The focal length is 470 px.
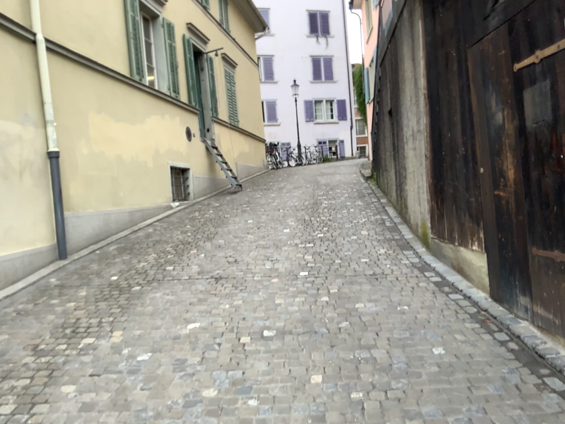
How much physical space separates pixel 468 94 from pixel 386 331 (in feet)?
6.99

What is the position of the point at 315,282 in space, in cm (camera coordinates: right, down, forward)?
(38, 70, 463)

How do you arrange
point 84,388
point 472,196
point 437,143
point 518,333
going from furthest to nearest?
point 437,143 > point 472,196 > point 518,333 > point 84,388

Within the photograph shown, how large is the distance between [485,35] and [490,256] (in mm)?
1748

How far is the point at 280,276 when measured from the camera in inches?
194

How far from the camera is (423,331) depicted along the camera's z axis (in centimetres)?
344

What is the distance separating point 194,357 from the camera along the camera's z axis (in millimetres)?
3197

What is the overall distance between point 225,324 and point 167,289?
3.91ft

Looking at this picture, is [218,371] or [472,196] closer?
[218,371]

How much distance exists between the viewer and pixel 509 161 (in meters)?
3.41

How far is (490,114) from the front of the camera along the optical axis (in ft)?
12.0

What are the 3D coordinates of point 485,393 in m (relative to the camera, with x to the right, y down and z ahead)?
(1.17, 1.01, 2.61)

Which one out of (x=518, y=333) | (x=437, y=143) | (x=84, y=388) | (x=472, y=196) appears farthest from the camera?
(x=437, y=143)

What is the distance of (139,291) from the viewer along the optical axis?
471cm

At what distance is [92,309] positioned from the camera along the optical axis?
4.30 m

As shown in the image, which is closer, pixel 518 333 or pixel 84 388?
pixel 84 388

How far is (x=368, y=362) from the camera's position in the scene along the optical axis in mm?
3023

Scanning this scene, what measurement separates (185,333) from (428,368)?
1793 millimetres

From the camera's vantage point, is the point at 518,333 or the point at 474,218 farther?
the point at 474,218

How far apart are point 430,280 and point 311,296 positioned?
1198 millimetres

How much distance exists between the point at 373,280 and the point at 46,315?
309 cm

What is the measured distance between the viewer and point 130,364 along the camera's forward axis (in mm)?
3143

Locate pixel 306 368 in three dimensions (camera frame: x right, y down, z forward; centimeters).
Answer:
(19, 100, 297)
